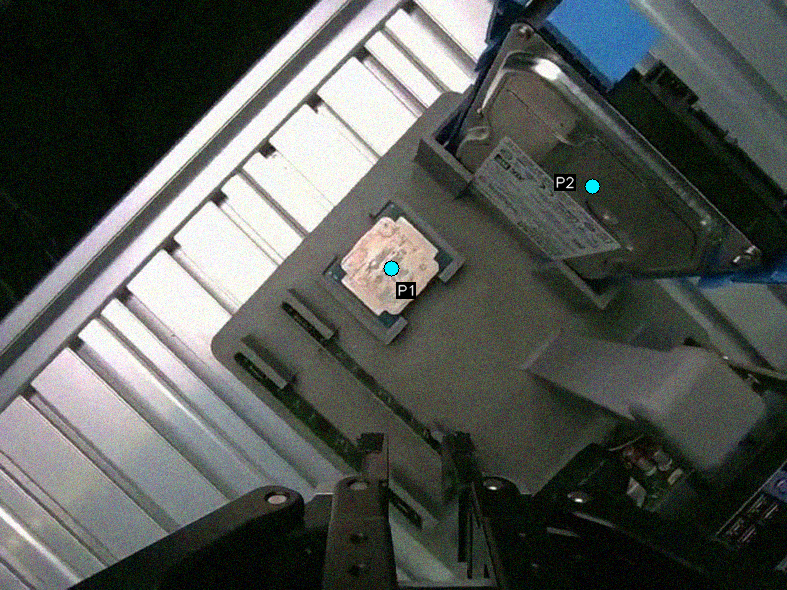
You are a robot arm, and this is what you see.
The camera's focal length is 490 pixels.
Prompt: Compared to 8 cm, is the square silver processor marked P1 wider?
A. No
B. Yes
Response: A.

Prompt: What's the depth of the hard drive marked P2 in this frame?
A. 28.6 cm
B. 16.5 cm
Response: B.

